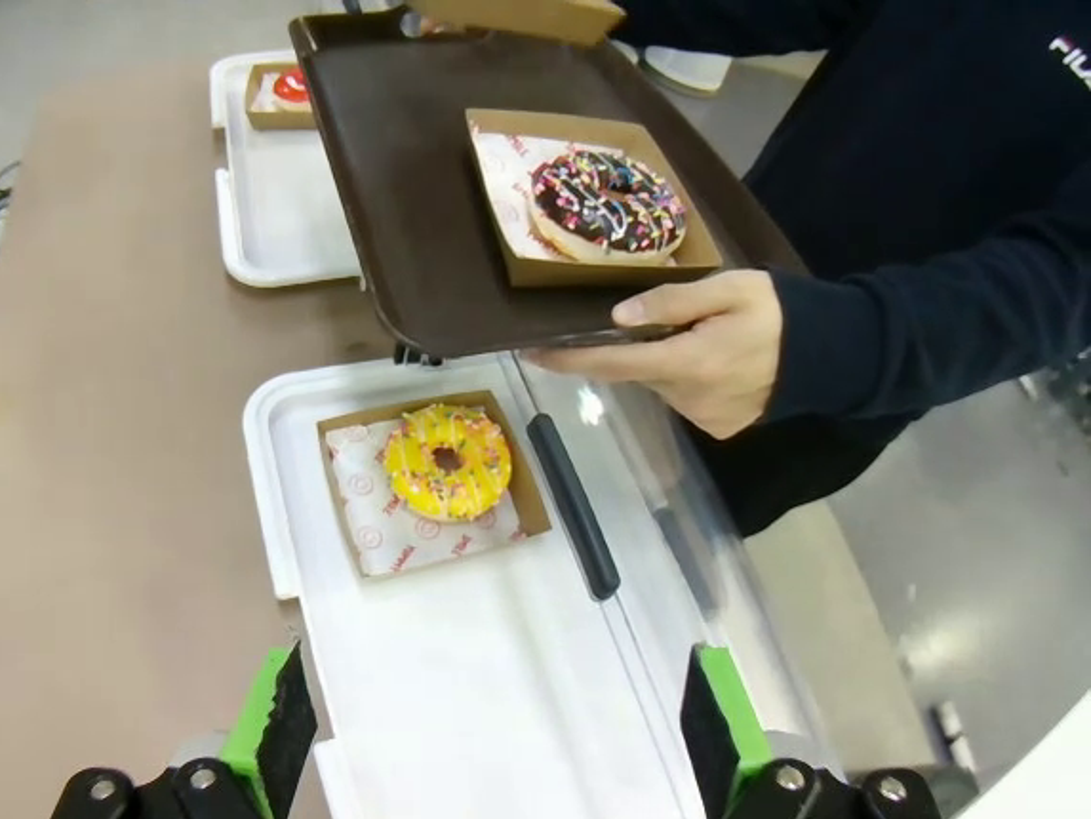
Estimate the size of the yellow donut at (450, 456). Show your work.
Real size ≈ 9.4 cm
Edge pixels: (384, 457), (511, 468)
Size in pixels = √((511 - 384)² + (468 - 457)²) = 127 px
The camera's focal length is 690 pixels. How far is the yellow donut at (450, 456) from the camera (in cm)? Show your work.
Depth = focal length × real size / size in pixels = 690 × 9.4 / 127 = 51.1 cm
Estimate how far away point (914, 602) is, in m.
1.67
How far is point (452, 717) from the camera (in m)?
0.44
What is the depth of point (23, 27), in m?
2.26
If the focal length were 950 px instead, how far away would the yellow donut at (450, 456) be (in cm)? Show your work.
Depth = focal length × real size / size in pixels = 950 × 9.4 / 127 = 70.3 cm
